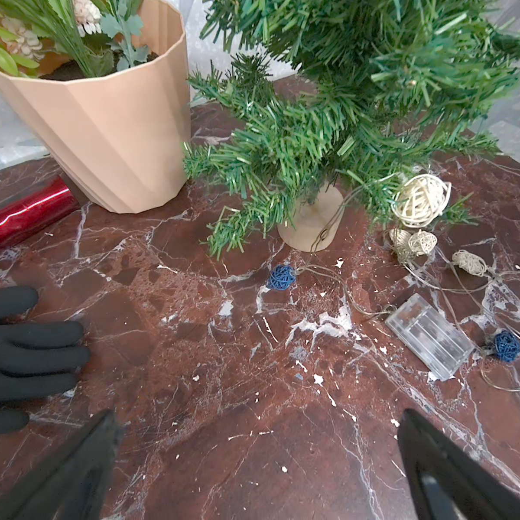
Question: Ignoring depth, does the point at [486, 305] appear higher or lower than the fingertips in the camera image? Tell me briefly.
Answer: In the camera image, the point at [486, 305] appears higher than the fingertips.

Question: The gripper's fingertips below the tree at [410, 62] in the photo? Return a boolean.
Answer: True.

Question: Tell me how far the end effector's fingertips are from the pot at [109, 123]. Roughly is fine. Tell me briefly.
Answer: 29 centimetres.

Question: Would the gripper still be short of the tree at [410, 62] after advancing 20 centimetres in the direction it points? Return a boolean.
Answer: false

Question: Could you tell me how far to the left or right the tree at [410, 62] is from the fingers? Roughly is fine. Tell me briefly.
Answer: Looks like 8 centimetres right.

